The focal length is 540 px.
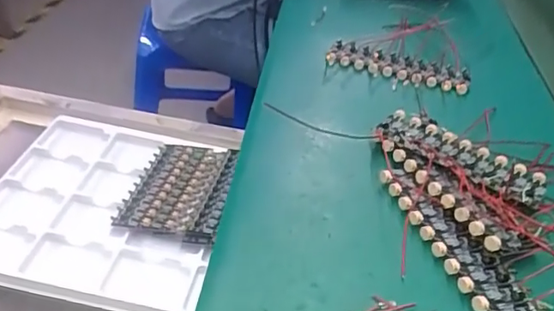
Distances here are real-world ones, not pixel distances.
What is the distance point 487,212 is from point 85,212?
0.45m

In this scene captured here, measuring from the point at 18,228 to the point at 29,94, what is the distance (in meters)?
0.26

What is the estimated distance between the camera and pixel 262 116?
0.45m

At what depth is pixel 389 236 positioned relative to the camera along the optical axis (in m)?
0.39

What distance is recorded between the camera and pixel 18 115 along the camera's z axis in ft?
2.51

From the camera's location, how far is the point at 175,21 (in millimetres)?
1094

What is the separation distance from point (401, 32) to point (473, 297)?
1.131 feet

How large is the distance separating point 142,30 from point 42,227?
0.79m

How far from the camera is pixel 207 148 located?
0.73 meters

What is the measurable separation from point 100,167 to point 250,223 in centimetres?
37.5

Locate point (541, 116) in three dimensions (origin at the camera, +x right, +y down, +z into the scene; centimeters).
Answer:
(25.5, -3.8, 51.7)

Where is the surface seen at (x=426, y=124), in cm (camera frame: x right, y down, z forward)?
(13.3, -2.7, 47.5)

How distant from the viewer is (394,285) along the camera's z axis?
351mm

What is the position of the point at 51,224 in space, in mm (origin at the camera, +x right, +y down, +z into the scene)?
(-256, 79, 605)

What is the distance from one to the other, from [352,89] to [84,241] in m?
0.34

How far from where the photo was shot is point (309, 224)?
1.271 ft

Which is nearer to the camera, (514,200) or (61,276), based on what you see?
(514,200)

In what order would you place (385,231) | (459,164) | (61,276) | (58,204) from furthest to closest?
1. (58,204)
2. (61,276)
3. (459,164)
4. (385,231)

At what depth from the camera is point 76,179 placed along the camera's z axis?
2.186 feet

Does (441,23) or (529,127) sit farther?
(441,23)

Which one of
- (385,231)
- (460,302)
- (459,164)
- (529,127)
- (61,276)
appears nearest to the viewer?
(460,302)

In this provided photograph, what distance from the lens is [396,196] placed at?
410 mm

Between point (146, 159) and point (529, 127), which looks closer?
point (529, 127)
